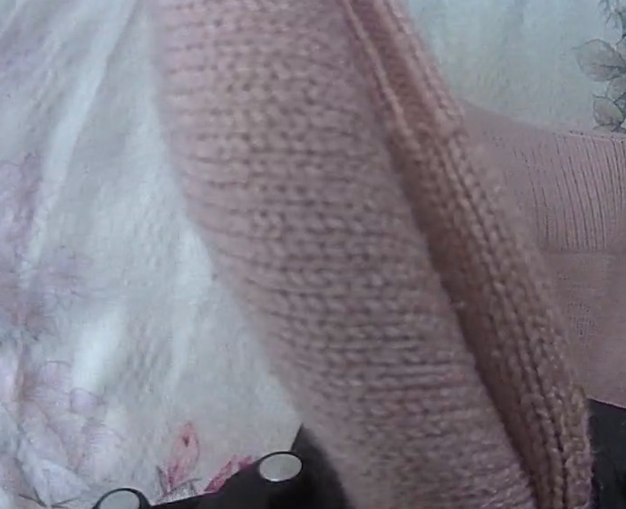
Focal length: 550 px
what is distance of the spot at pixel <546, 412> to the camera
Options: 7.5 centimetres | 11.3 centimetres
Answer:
7.5 centimetres
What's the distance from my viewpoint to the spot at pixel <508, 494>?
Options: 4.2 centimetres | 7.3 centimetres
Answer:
7.3 centimetres
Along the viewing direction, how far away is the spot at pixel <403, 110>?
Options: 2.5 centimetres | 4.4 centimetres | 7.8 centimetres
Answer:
7.8 centimetres
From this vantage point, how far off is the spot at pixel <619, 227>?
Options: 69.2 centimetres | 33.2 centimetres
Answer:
33.2 centimetres
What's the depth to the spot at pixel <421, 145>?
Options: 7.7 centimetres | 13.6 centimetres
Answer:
7.7 centimetres
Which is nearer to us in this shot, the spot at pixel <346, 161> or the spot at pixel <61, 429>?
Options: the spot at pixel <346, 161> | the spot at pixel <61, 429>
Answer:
the spot at pixel <346, 161>
